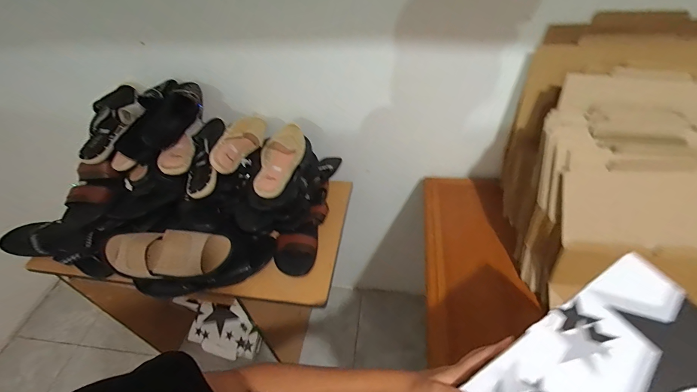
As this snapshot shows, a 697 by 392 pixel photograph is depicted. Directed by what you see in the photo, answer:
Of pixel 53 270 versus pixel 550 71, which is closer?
pixel 550 71

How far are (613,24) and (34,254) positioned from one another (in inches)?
57.74

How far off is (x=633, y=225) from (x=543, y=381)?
1.272 ft

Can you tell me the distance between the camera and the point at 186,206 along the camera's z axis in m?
0.822

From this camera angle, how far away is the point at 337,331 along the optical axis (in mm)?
1471

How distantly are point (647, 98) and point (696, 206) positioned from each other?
8.12 inches

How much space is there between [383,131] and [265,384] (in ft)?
2.365

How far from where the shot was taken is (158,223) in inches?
33.70

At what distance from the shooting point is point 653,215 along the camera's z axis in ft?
1.830

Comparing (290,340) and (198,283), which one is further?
(290,340)

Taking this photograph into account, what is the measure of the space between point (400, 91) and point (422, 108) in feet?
0.263

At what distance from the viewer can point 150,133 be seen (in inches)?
30.98

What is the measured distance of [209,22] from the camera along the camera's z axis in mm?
905

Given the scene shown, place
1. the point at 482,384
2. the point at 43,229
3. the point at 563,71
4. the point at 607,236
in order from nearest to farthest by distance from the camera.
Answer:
the point at 482,384 → the point at 607,236 → the point at 563,71 → the point at 43,229

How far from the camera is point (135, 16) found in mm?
649

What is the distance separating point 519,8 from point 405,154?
17.59 inches

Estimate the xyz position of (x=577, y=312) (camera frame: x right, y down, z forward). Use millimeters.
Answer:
(268, 137, 381)

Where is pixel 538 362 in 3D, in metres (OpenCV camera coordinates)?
(0.210, 0.184, 0.360)

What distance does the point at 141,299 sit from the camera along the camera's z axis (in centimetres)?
115.1

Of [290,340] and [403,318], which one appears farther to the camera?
[403,318]

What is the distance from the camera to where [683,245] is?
0.555m

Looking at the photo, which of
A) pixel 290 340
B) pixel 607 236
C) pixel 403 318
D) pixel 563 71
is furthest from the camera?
pixel 403 318

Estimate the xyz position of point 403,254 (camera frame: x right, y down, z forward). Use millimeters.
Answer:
(248, 266, 1477)
